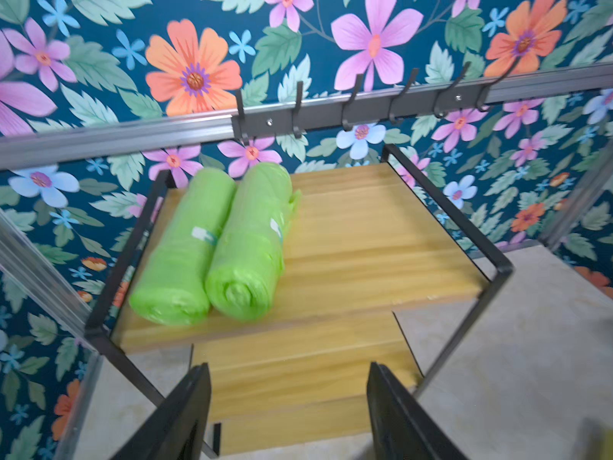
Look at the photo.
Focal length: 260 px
Q1. Check the distance from my fingertips to the lime green roll at (x=247, y=265). (Unit: millimetres)
A1. 79 mm.

